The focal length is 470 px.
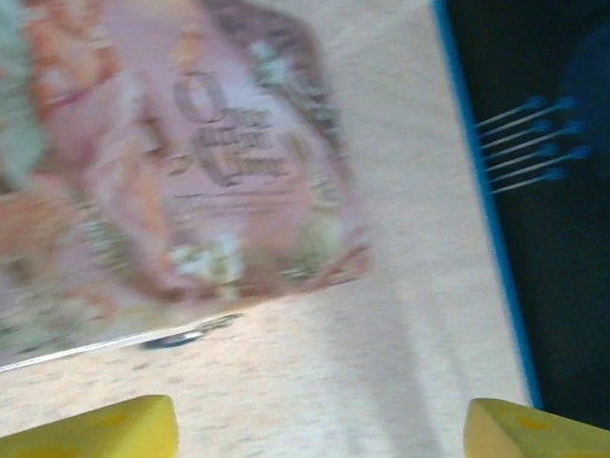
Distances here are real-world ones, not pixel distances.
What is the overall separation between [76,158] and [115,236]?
3.4cm

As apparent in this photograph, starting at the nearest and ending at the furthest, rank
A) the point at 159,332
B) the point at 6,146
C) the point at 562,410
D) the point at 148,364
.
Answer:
the point at 6,146
the point at 159,332
the point at 148,364
the point at 562,410

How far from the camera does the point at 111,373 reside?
0.840ft

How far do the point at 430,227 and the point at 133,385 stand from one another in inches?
15.46

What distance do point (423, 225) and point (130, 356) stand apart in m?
0.373

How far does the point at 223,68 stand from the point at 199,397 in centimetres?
19.5

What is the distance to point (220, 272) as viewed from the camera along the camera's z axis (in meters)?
0.221

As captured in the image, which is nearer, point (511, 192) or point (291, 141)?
point (291, 141)

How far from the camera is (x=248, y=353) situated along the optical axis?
324mm

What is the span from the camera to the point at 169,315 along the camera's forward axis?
0.197 m

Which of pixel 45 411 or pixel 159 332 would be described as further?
pixel 45 411

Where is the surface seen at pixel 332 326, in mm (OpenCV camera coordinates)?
(23, 82, 391)

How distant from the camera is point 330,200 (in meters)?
0.293

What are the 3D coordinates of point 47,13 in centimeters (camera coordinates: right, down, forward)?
(-10.3, -8.6, 19.2)

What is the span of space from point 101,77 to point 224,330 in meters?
0.177

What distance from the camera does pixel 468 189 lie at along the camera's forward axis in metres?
0.658

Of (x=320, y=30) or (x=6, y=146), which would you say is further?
(x=320, y=30)

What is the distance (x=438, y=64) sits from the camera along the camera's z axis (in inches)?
27.24

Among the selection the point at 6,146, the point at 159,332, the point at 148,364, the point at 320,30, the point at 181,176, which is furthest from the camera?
the point at 320,30

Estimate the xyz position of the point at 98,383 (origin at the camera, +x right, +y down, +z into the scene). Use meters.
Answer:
(-0.111, 0.083, 0.250)

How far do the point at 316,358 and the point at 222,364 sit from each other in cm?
9.0

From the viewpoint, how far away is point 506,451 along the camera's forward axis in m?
0.072

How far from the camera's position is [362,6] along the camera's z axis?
0.568 m
